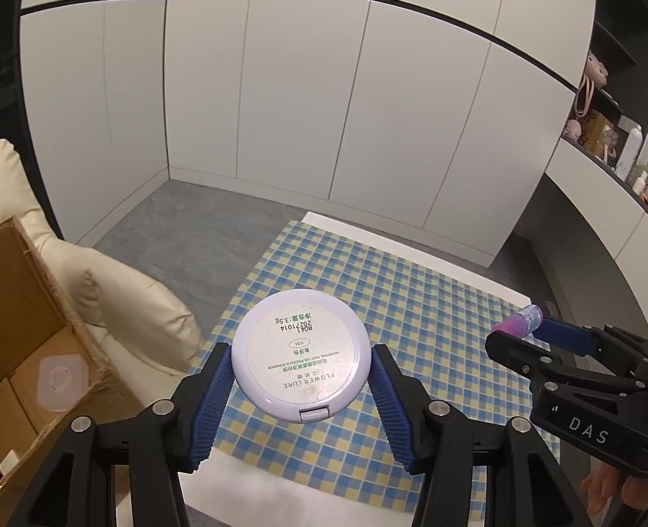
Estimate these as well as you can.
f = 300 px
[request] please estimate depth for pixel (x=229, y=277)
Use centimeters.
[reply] The depth is 104.5 centimeters.
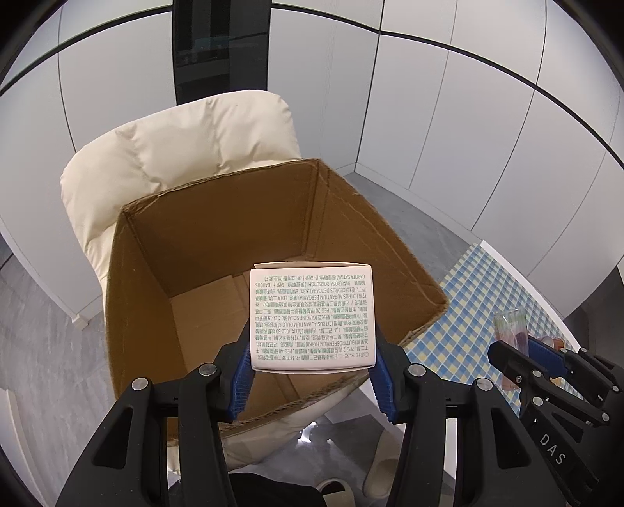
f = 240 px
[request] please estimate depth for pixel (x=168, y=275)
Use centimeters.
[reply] The depth is 34.1 centimeters.
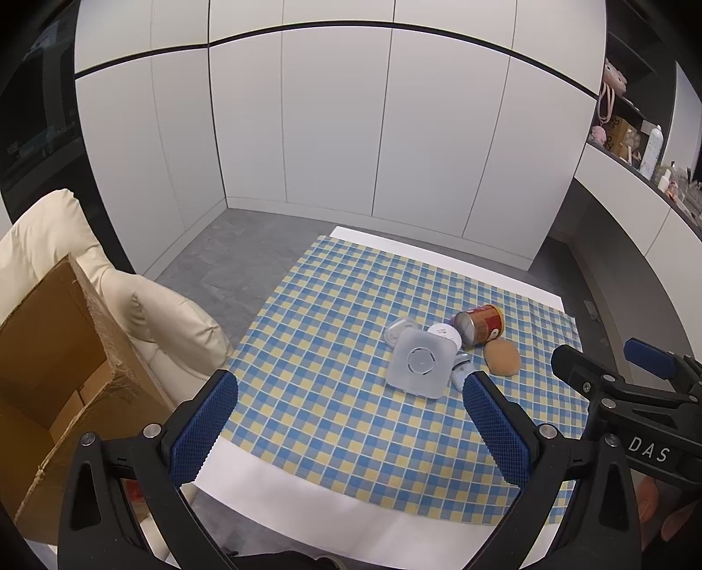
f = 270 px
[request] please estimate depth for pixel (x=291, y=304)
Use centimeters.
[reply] The depth is 41.1 centimeters.
